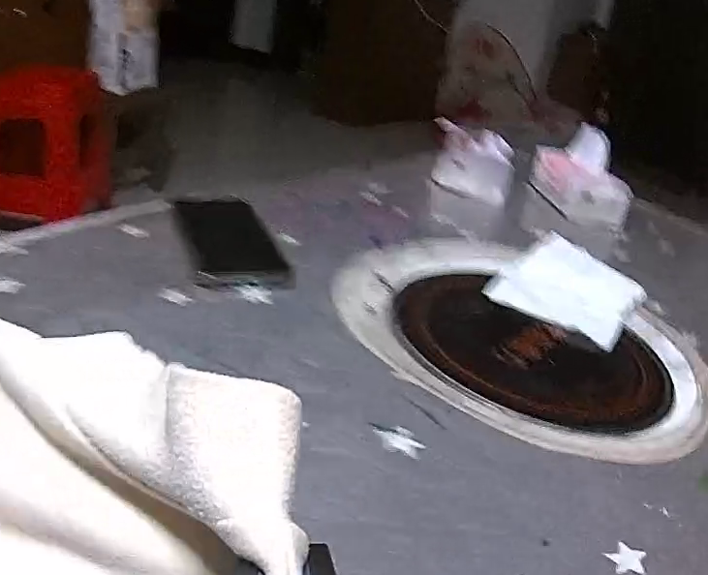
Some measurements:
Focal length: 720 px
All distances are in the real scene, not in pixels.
the spot at pixel (x=214, y=26) ↔ the spot at pixel (x=35, y=93) distance: 3.3 m
distance the spot at pixel (x=329, y=14) to the spot at pixel (x=389, y=9): 0.3 m
estimated 3D distance, the spot at pixel (x=17, y=4) to the spot at pixel (x=566, y=46): 3.4 m
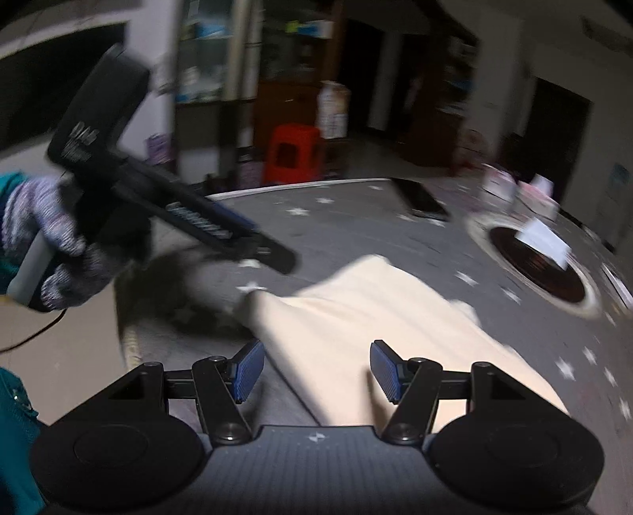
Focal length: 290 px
the spot at pixel (x=483, y=206) ↔ the spot at pixel (x=484, y=59) distance: 4.2 m
distance the spot at pixel (x=271, y=439) to the spot at pixel (x=223, y=90): 1.8 m
estimated 3D distance, the spot at pixel (x=513, y=346) to the spot at pixel (x=432, y=115): 3.9 m
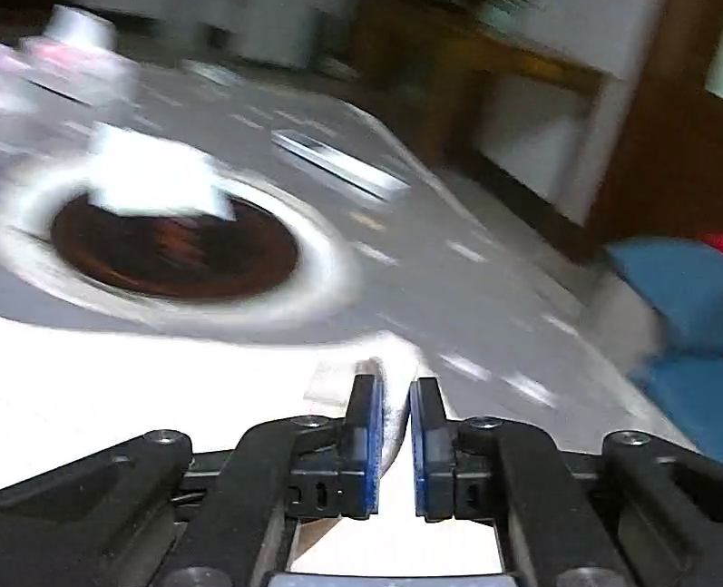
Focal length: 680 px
the spot at pixel (x=646, y=420) ↔ the spot at pixel (x=395, y=60) distance: 3.9 m
distance the spot at pixel (x=531, y=370) to the spot at pixel (x=397, y=236): 0.2 m
estimated 3D distance, the spot at pixel (x=672, y=181) to the spot at pixel (x=128, y=481): 2.7 m
